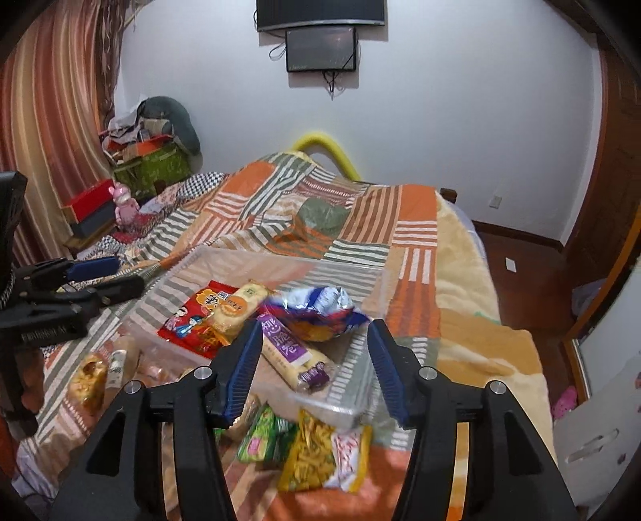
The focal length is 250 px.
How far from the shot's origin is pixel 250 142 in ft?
4.86

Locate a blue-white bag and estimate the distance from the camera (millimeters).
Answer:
(321, 309), 214 millimeters

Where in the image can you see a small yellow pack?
(88, 377)

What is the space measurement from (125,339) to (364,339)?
30.9 centimetres

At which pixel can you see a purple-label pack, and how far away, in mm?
(293, 353), 232 mm

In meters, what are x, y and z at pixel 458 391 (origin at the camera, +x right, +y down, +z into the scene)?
(0.051, 0.044, 0.067)

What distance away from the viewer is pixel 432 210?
21.96 inches

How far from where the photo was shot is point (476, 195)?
1.37 m

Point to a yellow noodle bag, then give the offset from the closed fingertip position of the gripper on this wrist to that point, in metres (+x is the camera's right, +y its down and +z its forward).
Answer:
(311, 457), offset (-0.002, 0.096, 0.006)

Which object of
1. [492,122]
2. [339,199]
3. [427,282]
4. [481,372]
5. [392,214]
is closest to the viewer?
[481,372]

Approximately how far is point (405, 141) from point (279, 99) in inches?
32.06

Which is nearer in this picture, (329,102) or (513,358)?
(513,358)

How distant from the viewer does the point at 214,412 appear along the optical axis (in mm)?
62

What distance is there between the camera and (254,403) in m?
0.17

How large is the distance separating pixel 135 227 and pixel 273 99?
108.8 cm

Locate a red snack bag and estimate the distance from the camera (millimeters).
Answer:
[192, 321], 263 millimeters

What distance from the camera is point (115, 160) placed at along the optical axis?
3.968 ft

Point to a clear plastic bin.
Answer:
[353,385]

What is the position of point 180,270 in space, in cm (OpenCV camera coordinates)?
(-23.5, 0.7, 39.4)

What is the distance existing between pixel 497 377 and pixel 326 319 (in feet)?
0.67

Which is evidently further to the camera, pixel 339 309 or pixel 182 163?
pixel 182 163

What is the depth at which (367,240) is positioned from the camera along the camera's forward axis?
0.54 metres

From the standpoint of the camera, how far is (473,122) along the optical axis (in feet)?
3.51
